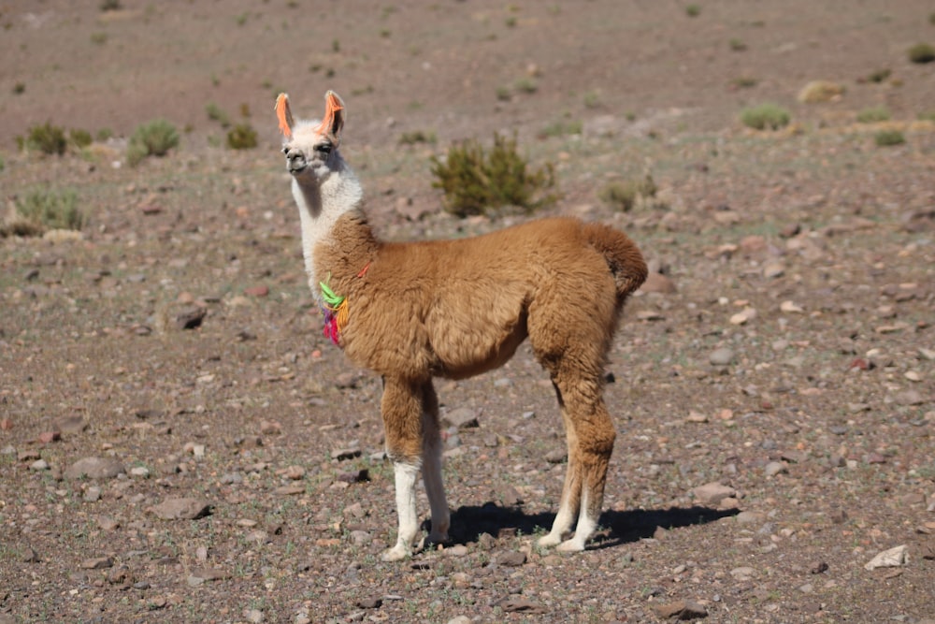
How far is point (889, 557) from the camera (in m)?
6.244
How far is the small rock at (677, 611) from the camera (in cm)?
573.0
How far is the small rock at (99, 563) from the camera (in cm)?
667.2
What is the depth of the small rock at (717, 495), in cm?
761.7
